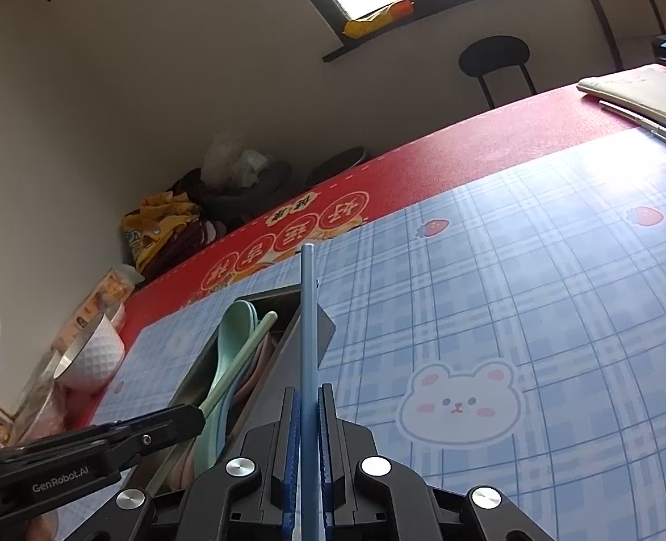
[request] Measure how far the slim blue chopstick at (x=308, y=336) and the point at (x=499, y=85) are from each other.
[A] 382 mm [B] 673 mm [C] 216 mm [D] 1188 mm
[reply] [D]
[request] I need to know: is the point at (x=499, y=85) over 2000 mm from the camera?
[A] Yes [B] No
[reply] [B]
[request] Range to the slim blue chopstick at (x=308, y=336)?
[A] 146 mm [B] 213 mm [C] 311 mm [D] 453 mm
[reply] [A]
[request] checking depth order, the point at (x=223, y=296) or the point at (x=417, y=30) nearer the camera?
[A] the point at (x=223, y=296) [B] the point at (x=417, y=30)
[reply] [A]
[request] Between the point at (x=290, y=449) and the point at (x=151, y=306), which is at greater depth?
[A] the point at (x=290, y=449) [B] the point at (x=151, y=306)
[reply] [B]
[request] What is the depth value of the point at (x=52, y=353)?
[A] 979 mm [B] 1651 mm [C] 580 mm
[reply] [C]
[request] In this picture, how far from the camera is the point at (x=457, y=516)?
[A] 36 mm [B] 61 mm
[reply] [B]
